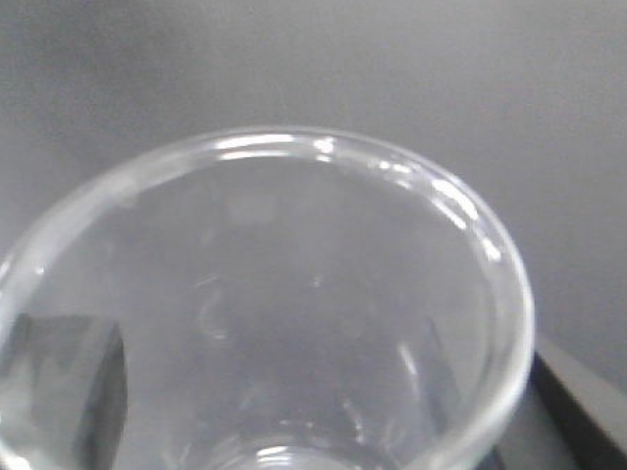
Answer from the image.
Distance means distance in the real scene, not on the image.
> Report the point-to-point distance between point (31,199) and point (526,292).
about 183 millimeters
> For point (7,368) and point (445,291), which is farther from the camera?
point (445,291)
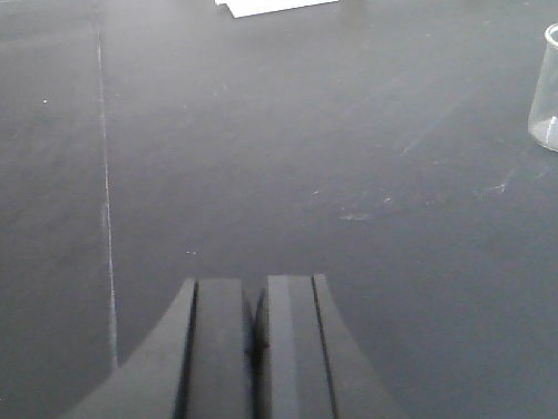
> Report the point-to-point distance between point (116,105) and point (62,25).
about 231 millimeters
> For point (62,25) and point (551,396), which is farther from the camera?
point (62,25)
